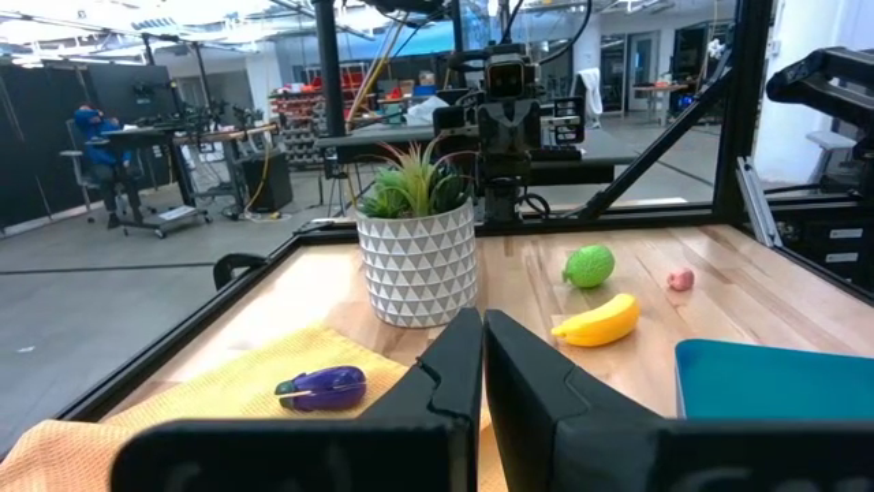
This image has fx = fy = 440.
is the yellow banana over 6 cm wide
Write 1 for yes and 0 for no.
0

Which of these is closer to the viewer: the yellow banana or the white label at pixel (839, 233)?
yellow banana

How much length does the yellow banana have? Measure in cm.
6.8

